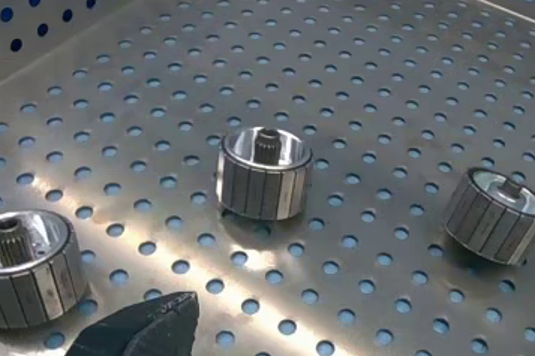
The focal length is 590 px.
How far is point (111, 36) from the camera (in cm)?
33.5
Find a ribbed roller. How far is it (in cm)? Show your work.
Location: (495, 214)
Edges: (454, 193), (534, 240)
Span in the image = √((534 − 454)² + (240 − 193)²) = 93 px
Actual span ≈ 3.9 cm
Distance from the camera = focal length × actual span ÷ span in the image = 590 × 3.9 ÷ 93 = 24.7 cm
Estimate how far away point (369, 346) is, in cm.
23.2
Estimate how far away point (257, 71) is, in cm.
33.5
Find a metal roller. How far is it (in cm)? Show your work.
Location: (15, 259)
Edges: (1, 213), (37, 323)
Span in the image = √((37 − 1)² + (323 − 213)²) = 116 px
Actual span ≈ 4.0 cm
Distance from the camera = focal length × actual span ÷ span in the image = 590 × 4.0 ÷ 116 = 20.3 cm
